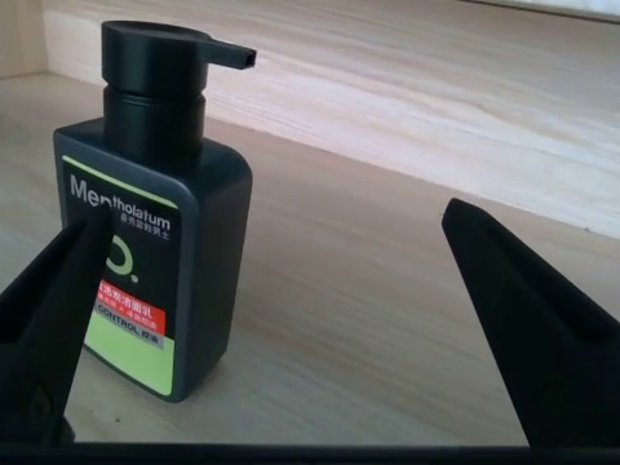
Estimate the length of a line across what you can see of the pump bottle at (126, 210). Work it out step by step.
Physical span ~ 6.8 cm
Endpoints: (61, 208), (247, 214)
Span in the image = sqrt((247 - 61)**2 + (214 - 208)**2) = 186 px
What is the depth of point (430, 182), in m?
0.424
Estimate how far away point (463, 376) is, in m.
0.216
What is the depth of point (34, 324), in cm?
8.0
